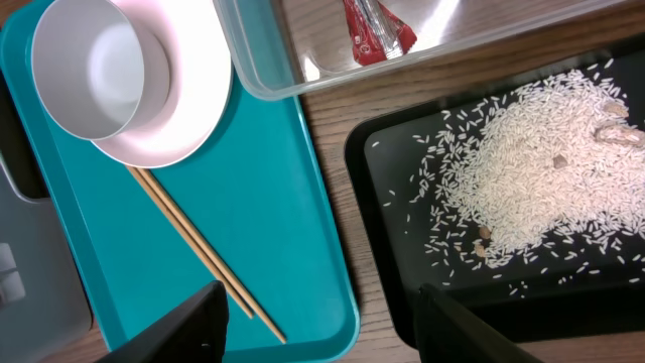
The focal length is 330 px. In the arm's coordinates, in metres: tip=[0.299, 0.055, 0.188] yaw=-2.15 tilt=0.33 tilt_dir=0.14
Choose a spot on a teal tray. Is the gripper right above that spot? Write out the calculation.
Teal tray: pixel (245, 187)
Going straight down, the gripper lands at: (371, 181)
Offset right in the image ≈ -0.118 m
Offset up in the image ≈ -0.011 m
Image right, in the arm's axes = (cos(yaw), sin(yaw)) = (cos(-2.15), sin(-2.15)) = (-0.547, -0.837)
Image up, in the arm's axes = (-sin(yaw), cos(yaw)) = (0.837, -0.547)
Move = offset right * image right + offset up * image up = -0.118 * (-0.547, -0.837) + (-0.011) * (0.837, -0.547) = (0.055, 0.105) m
Goal = tip + move = (0.299, 0.055) + (0.055, 0.105) = (0.354, 0.160) m
Distance to move = sqrt(0.055^2 + 0.105^2) = 0.119 m
Lined up (within 0.02 m)? 0.119 >= 0.02, so no
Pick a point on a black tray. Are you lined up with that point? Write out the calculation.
Black tray: pixel (592, 306)
Going straight down, the gripper lands at: (371, 181)
Offset right in the image ≈ 0.173 m
Offset up in the image ≈ -0.089 m
Image right, in the arm's axes = (cos(yaw), sin(yaw)) = (cos(-2.15), sin(-2.15)) = (-0.547, -0.837)
Image up, in the arm's axes = (-sin(yaw), cos(yaw)) = (0.837, -0.547)
Move = offset right * image right + offset up * image up = 0.173 * (-0.547, -0.837) + (-0.089) * (0.837, -0.547) = (-0.169, -0.096) m
Goal = tip + move = (0.299, 0.055) + (-0.169, -0.096) = (0.130, -0.041) m
Distance to move = sqrt((-0.169)^2 + (-0.096)^2) = 0.194 m
Lined up (within 0.02 m)? 0.194 >= 0.02, so no
